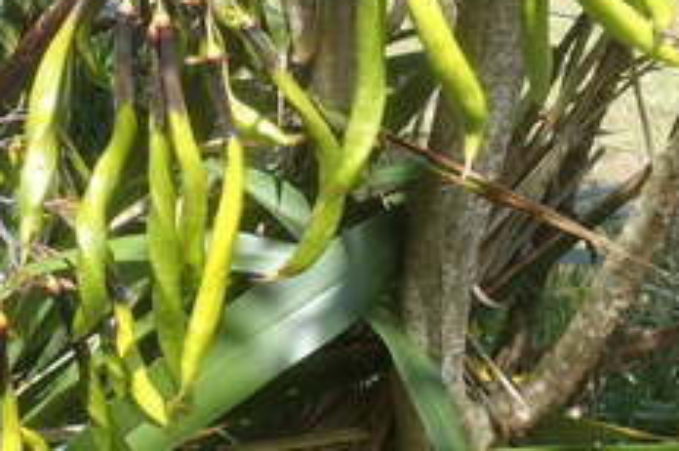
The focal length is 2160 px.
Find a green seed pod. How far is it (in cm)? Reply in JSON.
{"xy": [165, 226], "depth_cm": 75.1}
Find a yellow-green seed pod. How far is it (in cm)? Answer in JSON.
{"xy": [428, 7], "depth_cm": 72.2}
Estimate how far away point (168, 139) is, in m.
0.761
